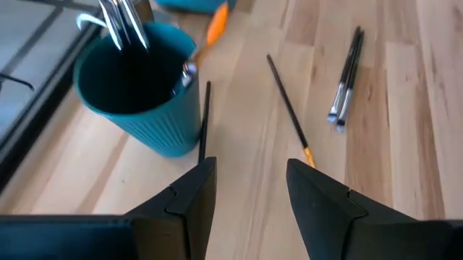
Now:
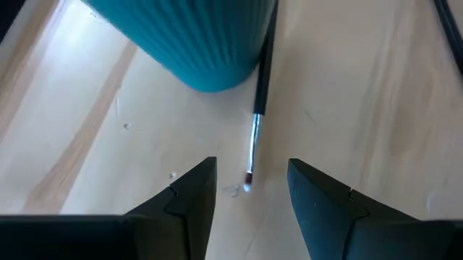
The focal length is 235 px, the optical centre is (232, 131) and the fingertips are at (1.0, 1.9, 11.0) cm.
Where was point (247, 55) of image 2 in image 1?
[192, 136]
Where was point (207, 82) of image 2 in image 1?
[172, 152]
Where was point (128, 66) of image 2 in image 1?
[123, 147]
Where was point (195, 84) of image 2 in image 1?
[165, 154]
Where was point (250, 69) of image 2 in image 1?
[194, 144]
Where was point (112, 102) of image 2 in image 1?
[113, 168]
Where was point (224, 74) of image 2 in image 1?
[181, 147]
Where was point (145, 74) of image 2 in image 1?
[134, 151]
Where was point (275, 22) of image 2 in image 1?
[207, 117]
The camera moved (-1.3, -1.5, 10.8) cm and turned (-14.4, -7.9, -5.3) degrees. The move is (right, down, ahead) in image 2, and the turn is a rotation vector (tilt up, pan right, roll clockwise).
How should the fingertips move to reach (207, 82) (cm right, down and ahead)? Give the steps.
In image 1: (172, 152)
Lens distortion: small
Without the rotation = (172, 152) rotated by (14.4, 7.9, 5.3) degrees = (206, 89)
Disparity in y = 89 - 82 = 7 px, too small to triangulate
Depth by eye ~ 11.4 cm
Right of the camera = (x - centre x) * depth / focal length = (207 - 232) * 11.4 / 235 = -1.2 cm
Down from the camera = (y - centre y) * depth / focal length = (82 - 131) * 11.4 / 235 = -2.4 cm
Offset = (right, down, depth) - fingertips = (-1.2, -2.4, 11.4) - (1.0, 1.9, 11.0) = (-2.2, -4.3, 0.4) cm
Would the fingertips close on that exact spot? no
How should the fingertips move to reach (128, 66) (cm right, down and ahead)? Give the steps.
In image 1: (123, 147)
Lens distortion: small
Without the rotation = (123, 147) rotated by (14.4, 7.9, 5.3) degrees = (160, 80)
Disparity in x = 160 - 128 = 32 px
Pixels from centre = 160 - 232 = -72 px
Depth = (focal length * move right - pixels from centre * move ahead) / disparity = (235 * (-1.3) - (-72) * 10.8) / 32 = (-305.5 - (-777.6)) / 32 = 472.1 / 32 = 14.8 cm
Right of the camera = (x - centre x) * depth / focal length = (128 - 232) * 14.8 / 235 = -6.5 cm
Down from the camera = (y - centre y) * depth / focal length = (66 - 131) * 14.8 / 235 = -4.1 cm
Offset = (right, down, depth) - fingertips = (-6.5, -4.1, 14.8) - (1.0, 1.9, 11.0) = (-7.5, -6.0, 3.8) cm
Would the fingertips close on that exact spot? no
